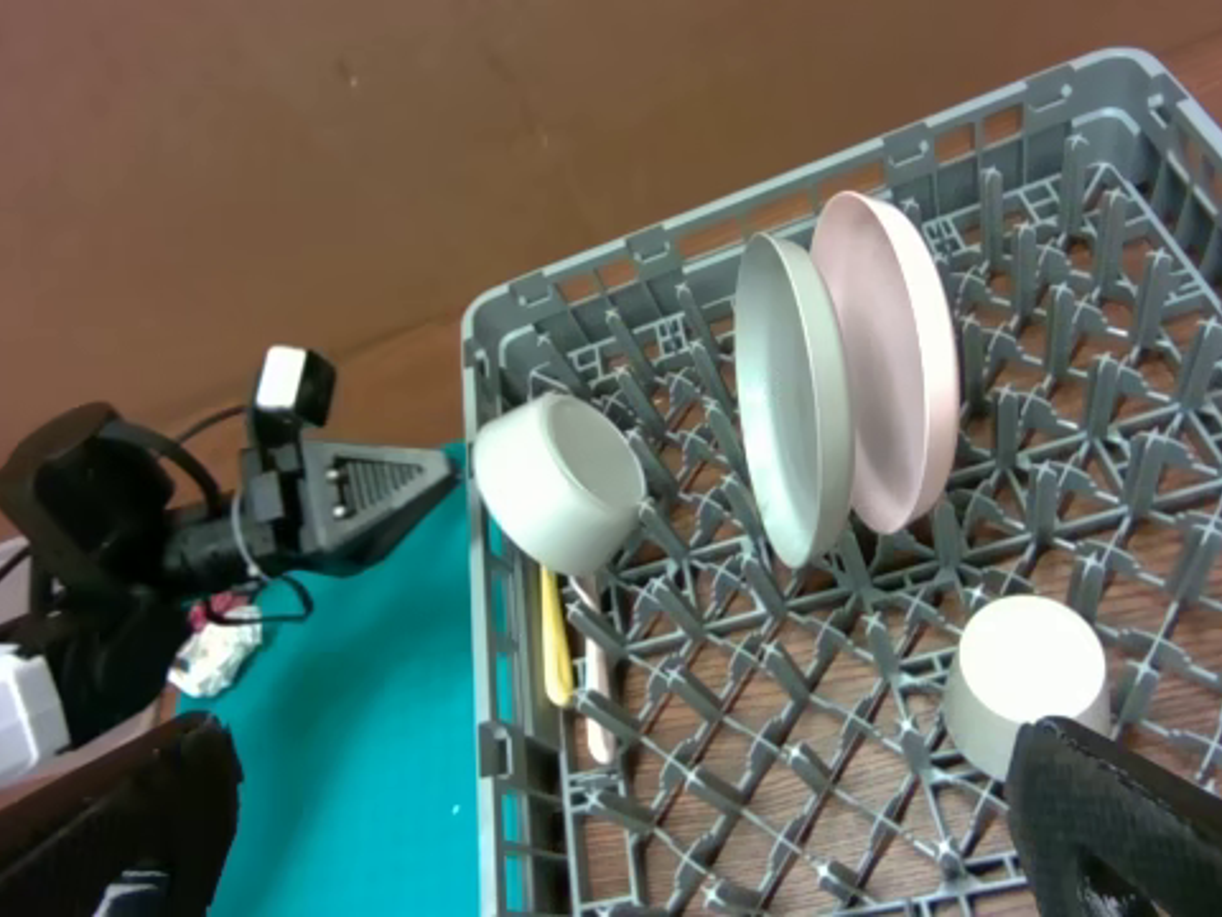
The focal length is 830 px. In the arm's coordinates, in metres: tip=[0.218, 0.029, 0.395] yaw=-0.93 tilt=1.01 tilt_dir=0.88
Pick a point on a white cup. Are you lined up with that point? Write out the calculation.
White cup: at (558, 472)
Spot straight below the gripper: (897, 904)
Gap right in the image ≈ -0.132 m
Gap up in the image ≈ 0.198 m
Image right, in the arm's axes = (cos(yaw), sin(yaw)) = (cos(-0.93), sin(-0.93)) = (0.598, -0.802)
Image up, in the arm's axes = (-sin(yaw), cos(yaw)) = (0.802, 0.598)
Move = gap right * image right + gap up * image up = -0.132 * (0.598, -0.802) + 0.198 * (0.802, 0.598) = (0.080, 0.224) m
Target = tip + move = (0.218, 0.029) + (0.080, 0.224) = (0.298, 0.253) m
Length of the move = sqrt(0.080^2 + 0.224^2) = 0.238 m
Lined up (within 0.02 m)? 0.238 >= 0.02, so no
